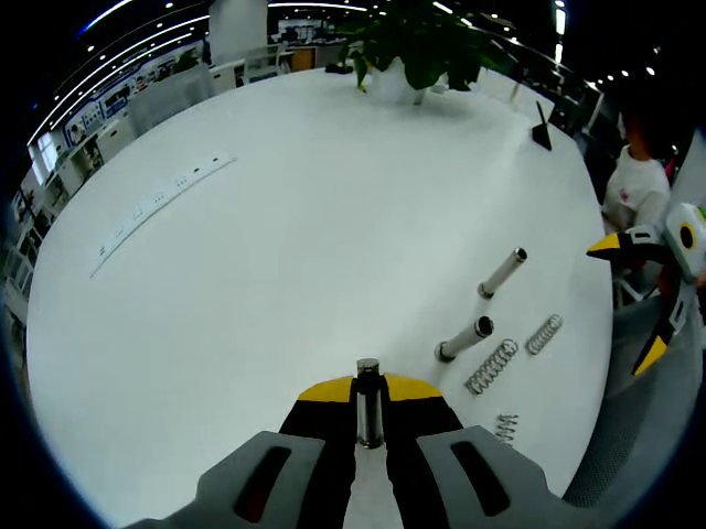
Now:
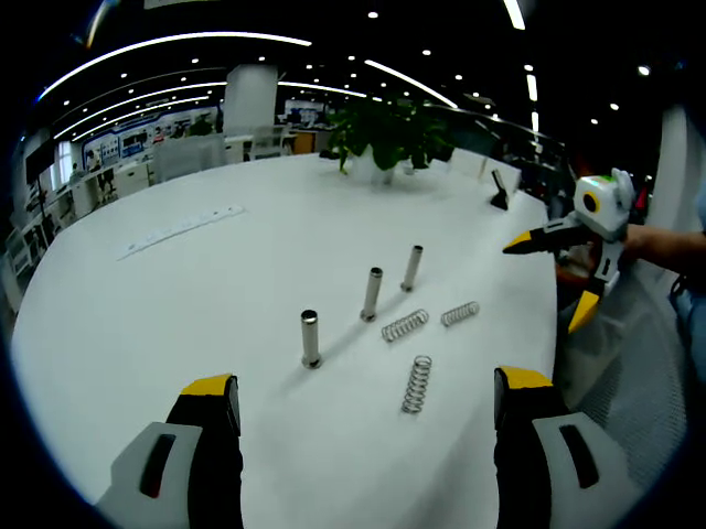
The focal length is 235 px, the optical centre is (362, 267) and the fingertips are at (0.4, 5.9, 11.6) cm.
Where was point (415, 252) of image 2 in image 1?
[513, 259]
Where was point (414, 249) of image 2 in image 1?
[513, 255]
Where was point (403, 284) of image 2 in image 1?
[483, 288]
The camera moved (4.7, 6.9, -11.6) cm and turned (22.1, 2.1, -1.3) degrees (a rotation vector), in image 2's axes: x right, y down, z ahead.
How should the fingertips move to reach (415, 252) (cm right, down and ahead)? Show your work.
Same point in image 1: (513, 259)
Lens distortion: large, but it has little effect on this depth
Without the rotation = (513, 259) rotated by (-22.1, -2.1, 1.3) degrees = (510, 356)
Parallax in y = 356 − 252 = 104 px
Pixels from centre = 356 − 267 = 89 px
Depth = (focal length × move down − pixels from centre × move ahead) / parallax = (235 × 6.9 − 89 × (-11.6)) / 104 = (1621.5 − (-1032.4)) / 104 = 2653.9 / 104 = 25.5 cm
Right of the camera = (x − centre x) × depth / focal length = (415 − 362) × 25.5 / 235 = 5.8 cm
Down from the camera = (y − centre y) × depth / focal length = (252 − 267) × 25.5 / 235 = -1.6 cm
Offset = (right, down, depth) − fingertips = (5.8, -1.6, 25.5) − (0.4, 5.9, 11.6) = (5.4, -7.5, 13.9) cm
Would the fingertips close on that exact spot? no
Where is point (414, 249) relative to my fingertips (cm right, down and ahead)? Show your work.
Same point in image 1: (513, 255)
Lens distortion: large, but it has little effect on this depth
Without the rotation = (513, 255) rotated by (-22.1, -2.1, 1.3) degrees = (509, 352)
Parallax in y = 352 − 249 = 103 px
Pixels from centre = 352 − 267 = 85 px
Depth = (focal length × move down − pixels from centre × move ahead) / parallax = (235 × 6.9 − 85 × (-11.6)) / 103 = (1621.5 − (-986)) / 103 = 2607.5 / 103 = 25.3 cm
Right of the camera = (x − centre x) × depth / focal length = (414 − 362) × 25.3 / 235 = 5.6 cm
Down from the camera = (y − centre y) × depth / focal length = (249 − 267) × 25.3 / 235 = -1.9 cm
Offset = (right, down, depth) − fingertips = (5.6, -1.9, 25.3) − (0.4, 5.9, 11.6) = (5.2, -7.8, 13.7) cm
Would the fingertips close on that exact spot? no
